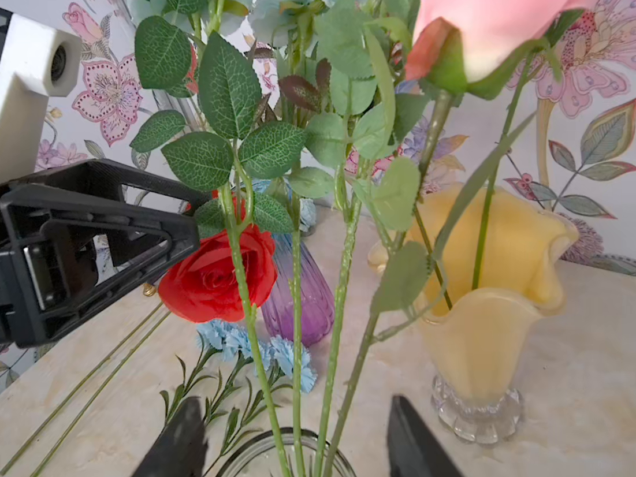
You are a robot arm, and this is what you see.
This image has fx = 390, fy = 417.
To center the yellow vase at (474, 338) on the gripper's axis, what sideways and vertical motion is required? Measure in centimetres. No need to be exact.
14 centimetres right; 13 centimetres down

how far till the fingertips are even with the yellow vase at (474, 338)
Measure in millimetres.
160 millimetres

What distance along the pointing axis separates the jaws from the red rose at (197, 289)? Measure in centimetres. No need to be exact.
13 centimetres

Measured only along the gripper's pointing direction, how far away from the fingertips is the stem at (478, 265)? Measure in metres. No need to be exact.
0.24 metres

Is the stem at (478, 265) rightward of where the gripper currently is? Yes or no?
yes

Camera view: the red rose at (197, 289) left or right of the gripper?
left

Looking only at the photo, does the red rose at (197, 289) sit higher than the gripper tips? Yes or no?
yes

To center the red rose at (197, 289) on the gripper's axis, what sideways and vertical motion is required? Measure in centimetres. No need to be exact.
6 centimetres left; 7 centimetres down

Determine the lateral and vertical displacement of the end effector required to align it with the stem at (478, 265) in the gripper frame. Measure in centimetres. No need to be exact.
17 centimetres right; 12 centimetres down

